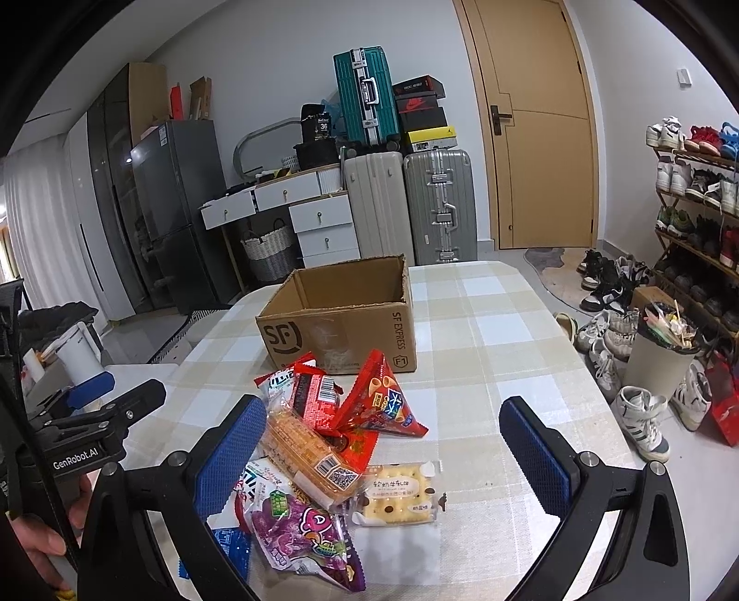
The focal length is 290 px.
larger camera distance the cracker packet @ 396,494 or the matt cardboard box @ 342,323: The matt cardboard box.
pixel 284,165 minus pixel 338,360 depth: 51.6 inches.
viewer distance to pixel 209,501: 2.2 inches.
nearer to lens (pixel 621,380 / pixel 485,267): Pixel 485,267.
